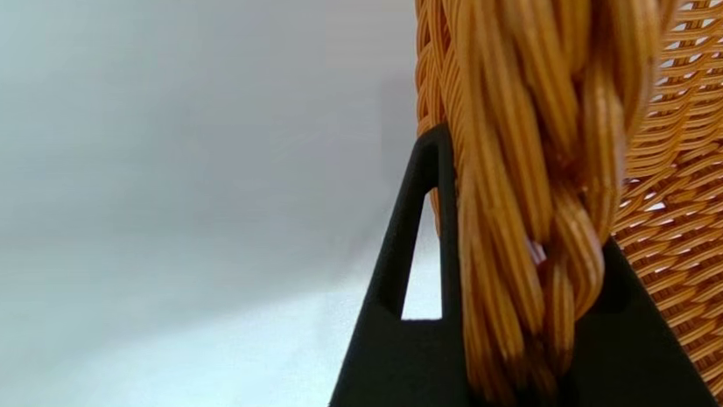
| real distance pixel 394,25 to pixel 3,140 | 134 millimeters |
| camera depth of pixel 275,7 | 198 millimeters |
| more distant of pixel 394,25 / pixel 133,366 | pixel 133,366 |
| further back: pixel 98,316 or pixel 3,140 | pixel 98,316 |
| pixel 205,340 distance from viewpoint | 260 millimeters |
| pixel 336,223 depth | 256 millimeters |
